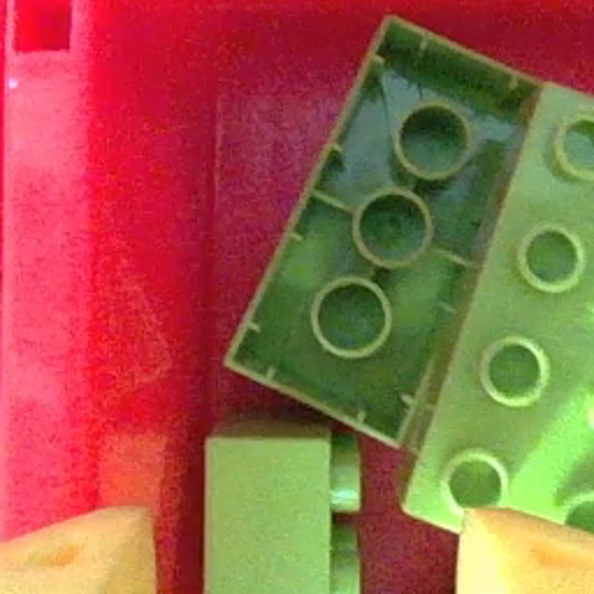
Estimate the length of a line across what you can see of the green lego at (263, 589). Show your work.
Actual size ≈ 2.3 cm
Edge pixels: (205, 589), (358, 589)
Apparent size = 358 − 205 = 153 px
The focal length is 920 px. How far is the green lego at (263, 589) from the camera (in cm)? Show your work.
Distance from the camera = focal length × actual size / apparent size = 920 × 2.3 / 153 = 13.8 cm
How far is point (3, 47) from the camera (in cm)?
10.0
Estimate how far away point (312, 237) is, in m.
0.151
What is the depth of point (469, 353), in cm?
12.5
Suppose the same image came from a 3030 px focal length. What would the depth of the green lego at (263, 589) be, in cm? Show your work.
Distance from the camera = focal length × actual size / apparent size = 3030 × 2.3 / 153 = 45.5 cm
